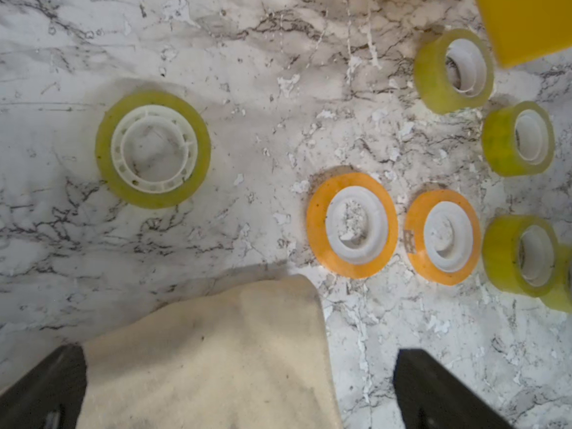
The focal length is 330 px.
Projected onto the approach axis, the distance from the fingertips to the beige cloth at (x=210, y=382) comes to 3 cm.
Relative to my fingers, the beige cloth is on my left.
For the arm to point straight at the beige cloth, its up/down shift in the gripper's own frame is 6 cm down.
